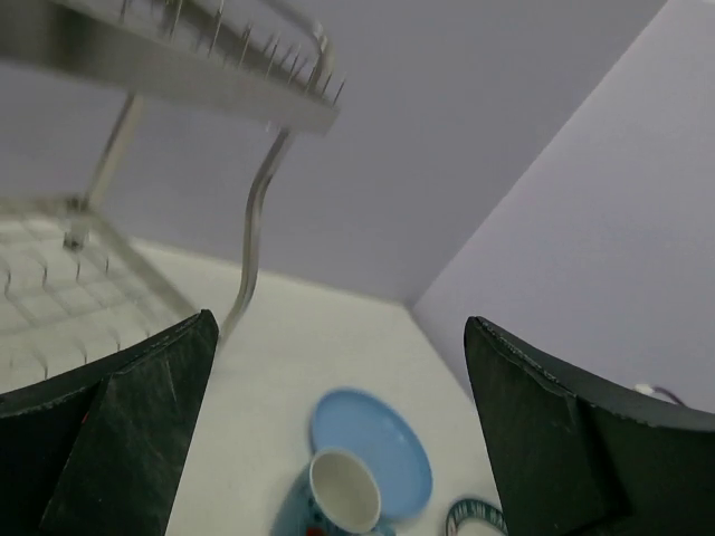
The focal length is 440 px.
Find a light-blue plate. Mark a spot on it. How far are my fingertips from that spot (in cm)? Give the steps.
Where the fingertips would meet: pixel (338, 322), depth ≈ 14.9 cm
Light-blue plate: pixel (351, 421), depth ≈ 64.7 cm
Ahead = object depth - fingertip depth = 64.7 - 14.9 = 49.8 cm
Right of the fingertips ≈ -0.1 cm
Down from the fingertips ≈ 20.6 cm
Straight-line distance = √(ahead² + right² + down²) = √(49.8² + (-0.1)² + 20.6²) = 53.9 cm
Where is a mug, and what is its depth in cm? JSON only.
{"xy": [333, 497], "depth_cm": 44.1}
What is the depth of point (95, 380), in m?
0.087
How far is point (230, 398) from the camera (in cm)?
55.9
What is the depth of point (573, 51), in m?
0.845
